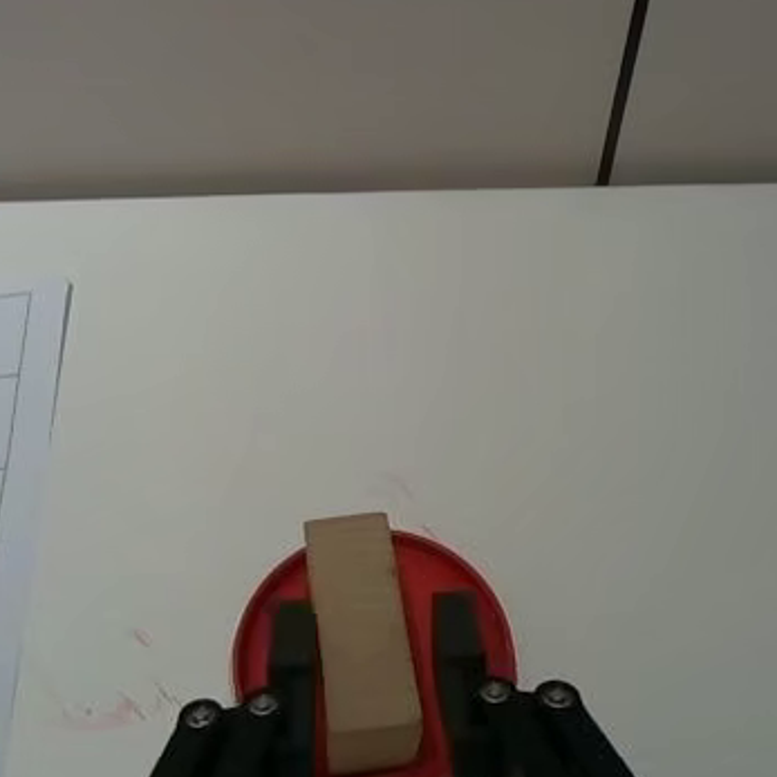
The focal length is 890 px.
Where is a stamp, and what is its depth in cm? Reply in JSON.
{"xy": [357, 634], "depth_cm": 17.3}
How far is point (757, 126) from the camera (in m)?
0.30
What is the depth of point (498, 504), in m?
0.25
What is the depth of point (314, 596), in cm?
17.6
